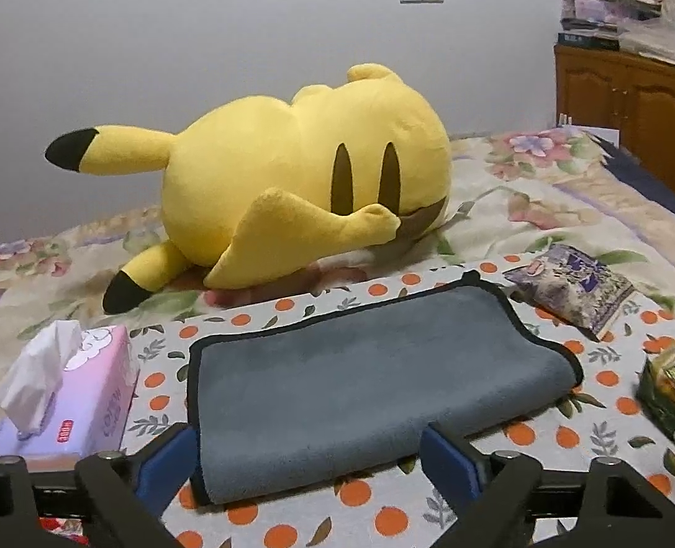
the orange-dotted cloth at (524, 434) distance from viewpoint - 30.8 centimetres
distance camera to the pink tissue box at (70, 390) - 30.5 centimetres
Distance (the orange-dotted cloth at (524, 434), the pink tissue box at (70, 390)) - 34.6 centimetres
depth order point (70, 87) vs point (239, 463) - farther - point (70, 87)
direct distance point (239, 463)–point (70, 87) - 154.9 centimetres
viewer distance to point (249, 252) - 49.7 centimetres
